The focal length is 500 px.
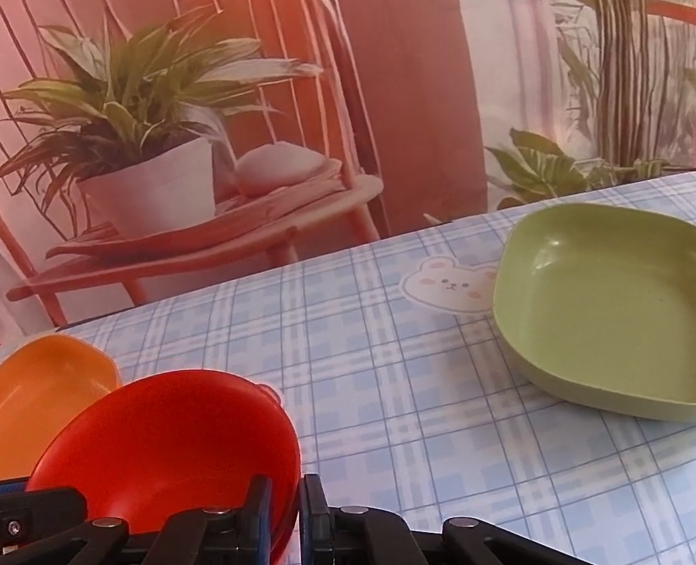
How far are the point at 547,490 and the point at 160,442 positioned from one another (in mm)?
164

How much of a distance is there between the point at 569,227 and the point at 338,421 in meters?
0.18

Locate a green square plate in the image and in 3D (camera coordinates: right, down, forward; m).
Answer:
(625,310), at (0.159, 0.009, 0.256)

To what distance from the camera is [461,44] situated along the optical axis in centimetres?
43.4

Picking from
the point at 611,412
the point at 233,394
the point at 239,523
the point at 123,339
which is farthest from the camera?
the point at 123,339

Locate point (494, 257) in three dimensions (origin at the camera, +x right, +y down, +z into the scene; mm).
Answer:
(97, -19, 325)

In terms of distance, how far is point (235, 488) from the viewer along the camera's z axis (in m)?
0.16

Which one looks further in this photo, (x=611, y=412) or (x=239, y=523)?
(x=611, y=412)

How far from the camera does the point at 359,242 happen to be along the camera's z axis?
556 millimetres

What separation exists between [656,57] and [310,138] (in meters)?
0.39

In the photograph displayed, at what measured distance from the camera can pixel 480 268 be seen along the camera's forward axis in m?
0.32

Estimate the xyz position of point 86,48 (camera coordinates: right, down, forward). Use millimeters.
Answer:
(-224, -223, 376)

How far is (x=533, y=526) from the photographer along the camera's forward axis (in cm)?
18.3

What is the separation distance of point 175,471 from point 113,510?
0.03m

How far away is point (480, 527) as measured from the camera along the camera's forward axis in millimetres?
82

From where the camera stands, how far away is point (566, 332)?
0.26 metres

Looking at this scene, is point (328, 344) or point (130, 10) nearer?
point (328, 344)

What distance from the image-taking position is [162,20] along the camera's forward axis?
0.38 metres
